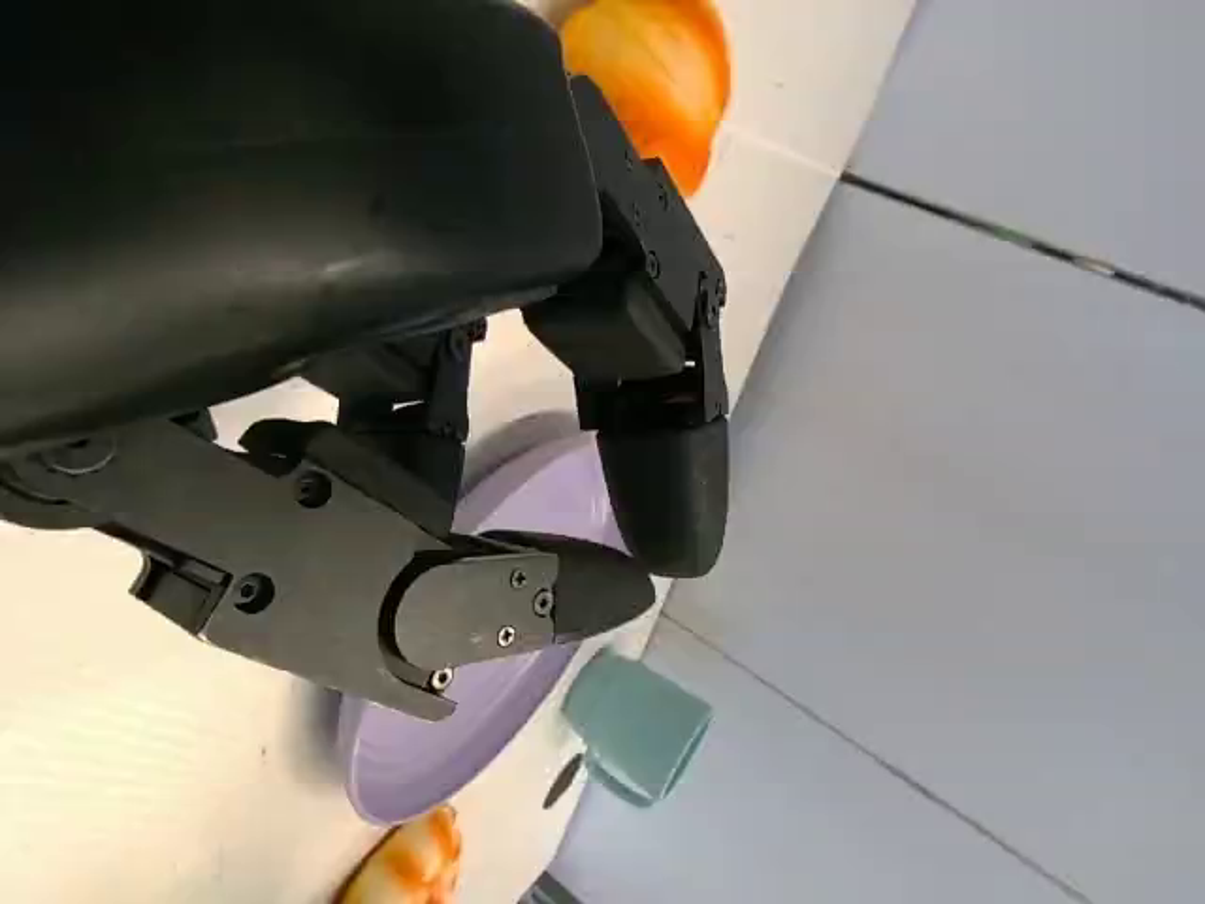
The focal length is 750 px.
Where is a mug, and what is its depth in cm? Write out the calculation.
Pixel: (642, 726)
Opposite edges: (569, 693), (687, 764)
Size in pixels = sqrt((687 - 569)^2 + (764 - 693)^2) = 138 px
Physical size: about 9.4 cm
Distance = focal length * physical size / size in pixels = 750 * 9.4 / 138 = 51.1 cm
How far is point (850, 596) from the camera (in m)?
0.541
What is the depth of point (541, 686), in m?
0.400
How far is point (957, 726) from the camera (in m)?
0.512
